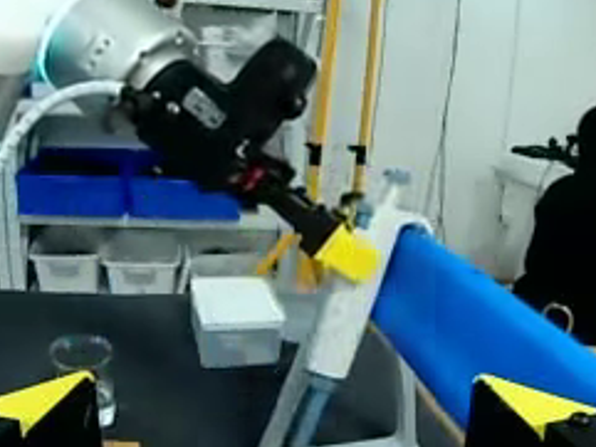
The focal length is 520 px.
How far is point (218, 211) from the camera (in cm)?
190.1
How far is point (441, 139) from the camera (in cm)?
264.5
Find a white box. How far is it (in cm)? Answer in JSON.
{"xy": [236, 312], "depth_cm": 63.1}
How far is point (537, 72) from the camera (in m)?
2.713
